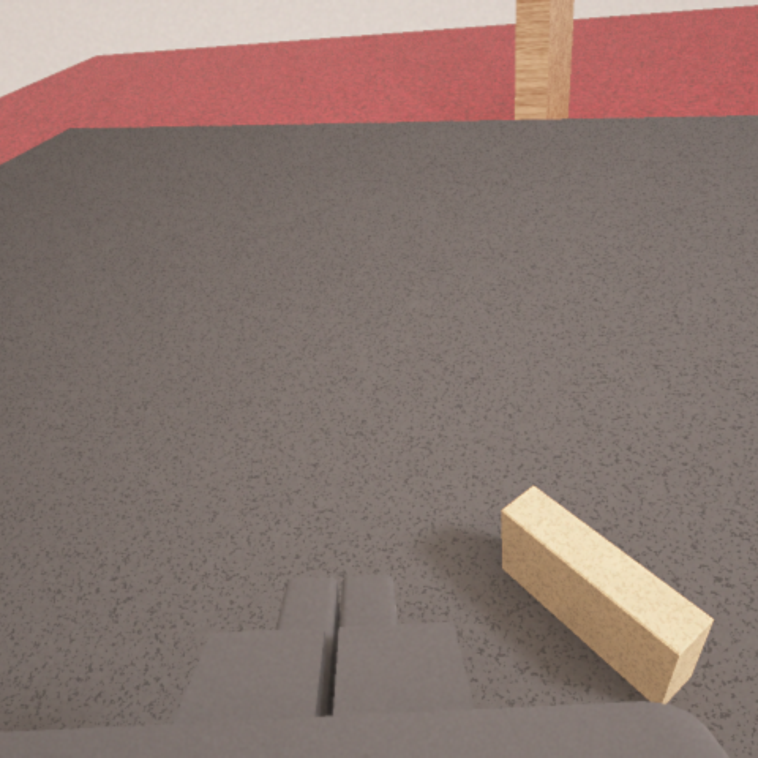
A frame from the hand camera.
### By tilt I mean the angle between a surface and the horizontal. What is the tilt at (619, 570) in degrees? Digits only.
0

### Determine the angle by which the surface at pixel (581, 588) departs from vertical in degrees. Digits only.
1

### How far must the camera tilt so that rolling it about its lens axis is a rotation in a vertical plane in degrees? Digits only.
40

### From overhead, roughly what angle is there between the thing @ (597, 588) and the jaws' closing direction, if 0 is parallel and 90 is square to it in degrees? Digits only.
55

